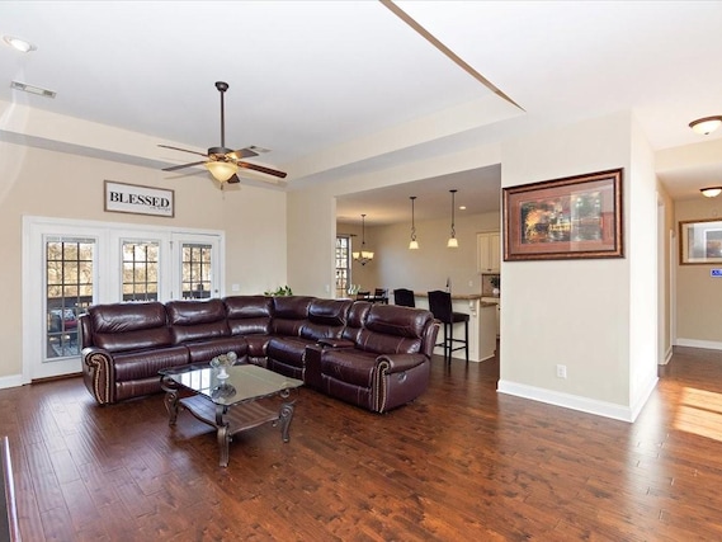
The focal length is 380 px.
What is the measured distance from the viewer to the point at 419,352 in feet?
13.3

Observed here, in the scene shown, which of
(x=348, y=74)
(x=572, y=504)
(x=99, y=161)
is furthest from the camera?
(x=99, y=161)

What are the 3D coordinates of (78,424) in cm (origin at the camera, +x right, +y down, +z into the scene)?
(-251, 136, 335)

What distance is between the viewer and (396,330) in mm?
4289

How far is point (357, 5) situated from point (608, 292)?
3261mm

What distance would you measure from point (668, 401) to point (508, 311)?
1795 mm

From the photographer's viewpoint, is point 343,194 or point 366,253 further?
point 366,253

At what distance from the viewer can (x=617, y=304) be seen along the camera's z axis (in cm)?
362

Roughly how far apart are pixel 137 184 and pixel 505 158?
493cm

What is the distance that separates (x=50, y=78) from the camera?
3453mm

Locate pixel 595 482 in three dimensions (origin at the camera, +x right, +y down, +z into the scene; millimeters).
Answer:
(1512, 1366, 2503)

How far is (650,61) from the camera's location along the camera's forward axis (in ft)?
9.10

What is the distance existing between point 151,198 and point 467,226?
6.80 metres

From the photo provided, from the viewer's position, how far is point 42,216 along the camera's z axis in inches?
183

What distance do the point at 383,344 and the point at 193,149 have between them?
3.88 metres

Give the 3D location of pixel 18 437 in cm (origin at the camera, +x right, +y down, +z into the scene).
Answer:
(-280, 136, 308)

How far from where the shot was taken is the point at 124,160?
5.11 m

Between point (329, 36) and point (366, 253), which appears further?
point (366, 253)

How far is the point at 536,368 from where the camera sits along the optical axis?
4114mm

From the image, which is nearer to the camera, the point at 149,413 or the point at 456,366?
the point at 149,413

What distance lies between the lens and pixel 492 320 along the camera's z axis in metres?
6.18

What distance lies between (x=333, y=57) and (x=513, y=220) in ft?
8.25

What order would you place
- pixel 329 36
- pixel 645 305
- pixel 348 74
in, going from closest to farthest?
pixel 329 36 < pixel 348 74 < pixel 645 305
